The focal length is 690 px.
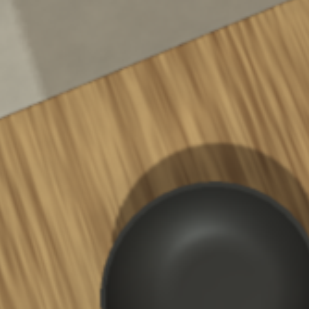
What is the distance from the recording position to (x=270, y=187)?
413mm

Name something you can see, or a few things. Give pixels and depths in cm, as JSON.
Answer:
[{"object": "bowl", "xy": [211, 294], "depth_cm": 40.2}]

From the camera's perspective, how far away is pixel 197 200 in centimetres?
40.1

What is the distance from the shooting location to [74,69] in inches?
54.82

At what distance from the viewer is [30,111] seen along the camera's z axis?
1.532ft

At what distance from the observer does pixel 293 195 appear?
408mm
